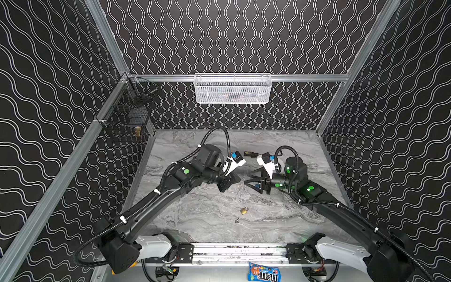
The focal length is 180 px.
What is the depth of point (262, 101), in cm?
92.8
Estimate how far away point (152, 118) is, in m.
1.189
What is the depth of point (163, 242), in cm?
61.5
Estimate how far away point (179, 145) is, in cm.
113.7
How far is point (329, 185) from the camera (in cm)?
96.7
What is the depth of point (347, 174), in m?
0.974
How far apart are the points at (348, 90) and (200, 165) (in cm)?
95.2
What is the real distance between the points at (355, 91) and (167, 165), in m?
1.106
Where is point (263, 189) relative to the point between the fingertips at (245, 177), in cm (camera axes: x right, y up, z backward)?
5.9, -3.4, 6.6
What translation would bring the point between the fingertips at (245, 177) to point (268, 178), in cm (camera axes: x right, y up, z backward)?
7.7, 0.6, 7.7
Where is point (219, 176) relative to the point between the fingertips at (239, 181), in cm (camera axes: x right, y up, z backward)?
-7.9, 3.5, 9.3
